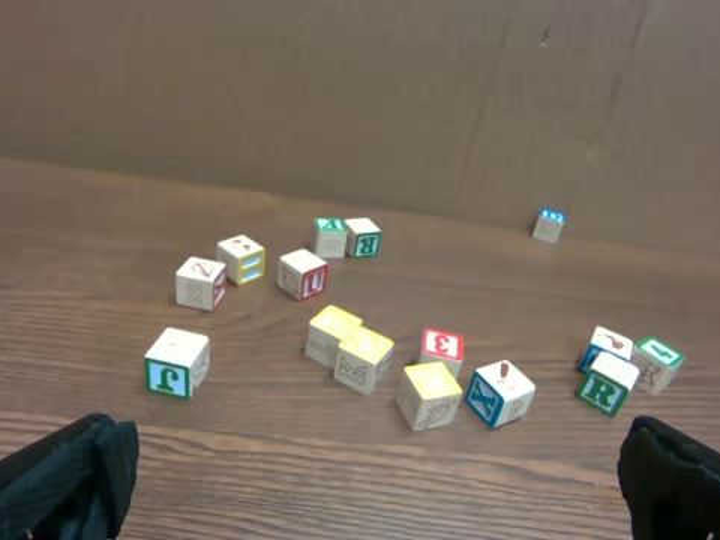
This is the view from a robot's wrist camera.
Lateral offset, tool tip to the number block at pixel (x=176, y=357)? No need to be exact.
Left by 4 inches.
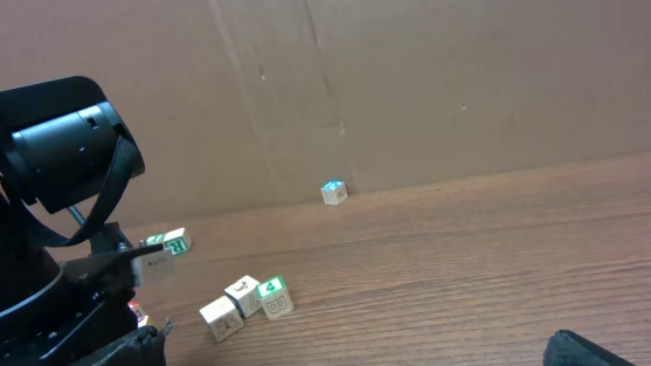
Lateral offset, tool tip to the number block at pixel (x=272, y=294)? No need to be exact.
Left by 4 inches.
